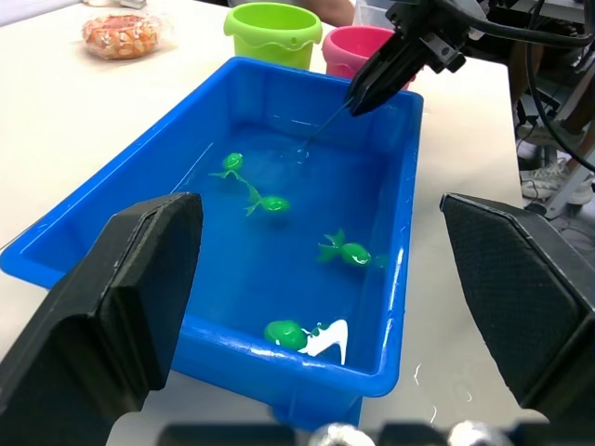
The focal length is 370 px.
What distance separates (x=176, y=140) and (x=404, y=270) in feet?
0.59

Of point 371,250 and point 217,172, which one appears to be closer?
point 371,250

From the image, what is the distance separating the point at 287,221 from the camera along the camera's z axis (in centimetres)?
26.9

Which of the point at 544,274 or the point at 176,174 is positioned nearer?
the point at 544,274

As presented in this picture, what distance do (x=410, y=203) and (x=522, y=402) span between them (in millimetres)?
146

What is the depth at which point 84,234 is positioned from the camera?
0.20m

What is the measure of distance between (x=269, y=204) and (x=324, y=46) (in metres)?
0.19

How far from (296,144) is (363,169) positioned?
0.07 m

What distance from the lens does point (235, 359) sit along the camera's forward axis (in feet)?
0.47

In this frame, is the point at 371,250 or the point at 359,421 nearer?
the point at 359,421

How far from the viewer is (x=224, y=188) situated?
29.5cm

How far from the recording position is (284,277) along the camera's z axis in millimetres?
232

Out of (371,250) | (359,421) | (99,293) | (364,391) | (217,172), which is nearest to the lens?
(99,293)

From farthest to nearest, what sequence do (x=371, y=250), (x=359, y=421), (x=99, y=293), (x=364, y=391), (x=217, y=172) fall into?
(x=217, y=172), (x=371, y=250), (x=359, y=421), (x=364, y=391), (x=99, y=293)

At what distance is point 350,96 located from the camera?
298mm

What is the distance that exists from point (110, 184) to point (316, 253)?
133mm

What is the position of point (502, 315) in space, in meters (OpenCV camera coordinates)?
(0.042, 0.019, 0.072)

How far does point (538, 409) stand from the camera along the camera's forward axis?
0.07 meters

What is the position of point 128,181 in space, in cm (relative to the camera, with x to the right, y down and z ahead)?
(-10.1, -2.5, 22.1)

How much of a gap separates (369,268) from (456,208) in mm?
145

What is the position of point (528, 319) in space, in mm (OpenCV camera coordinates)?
(43, 17, 65)

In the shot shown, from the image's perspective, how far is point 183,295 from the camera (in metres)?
0.08

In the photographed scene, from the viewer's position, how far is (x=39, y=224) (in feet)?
0.57
